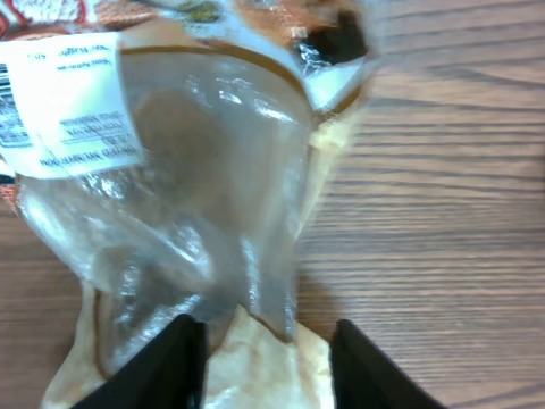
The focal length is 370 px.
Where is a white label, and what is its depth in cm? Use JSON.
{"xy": [38, 86], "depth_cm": 10.3}
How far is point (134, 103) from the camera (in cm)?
10.6
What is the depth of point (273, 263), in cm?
12.2
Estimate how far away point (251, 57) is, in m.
0.10
